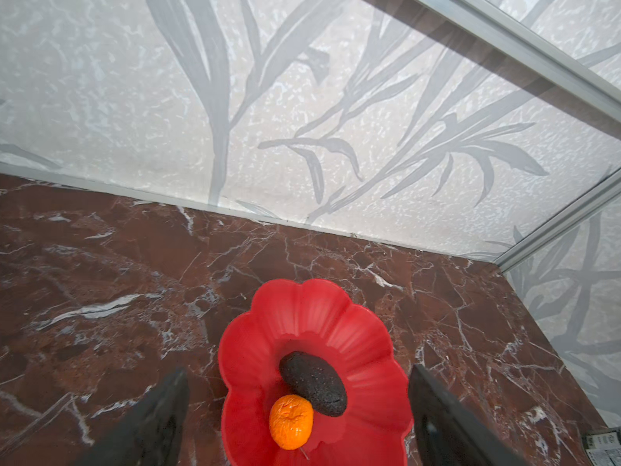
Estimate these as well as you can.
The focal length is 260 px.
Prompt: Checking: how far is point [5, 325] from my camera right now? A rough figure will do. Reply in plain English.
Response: Point [5, 325] appears at a camera distance of 27 centimeters.

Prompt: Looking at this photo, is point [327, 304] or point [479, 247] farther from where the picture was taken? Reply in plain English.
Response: Of point [327, 304] and point [479, 247], the one farther from the camera is point [479, 247].

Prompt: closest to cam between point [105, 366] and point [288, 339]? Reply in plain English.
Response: Comparing point [105, 366] with point [288, 339], the nearer to the camera is point [105, 366].

